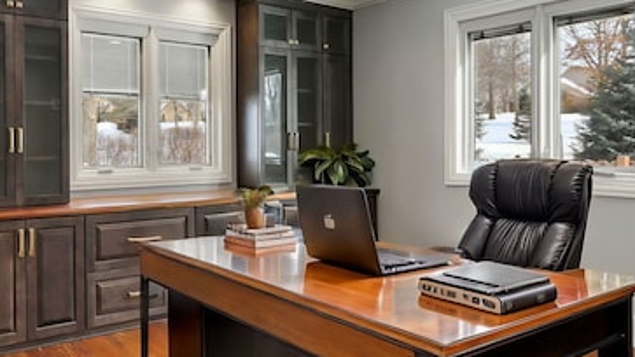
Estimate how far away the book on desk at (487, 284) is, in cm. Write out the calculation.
Edges: (428, 274), (554, 300)
Physical size: about 32.1 cm
Apparent size = sqrt((554 - 428)^2 + (300 - 274)^2) = 129 px
Focal length: about 610 px
Depth = focal length * physical size / apparent size = 610 * 32.1 / 129 = 151.8 cm
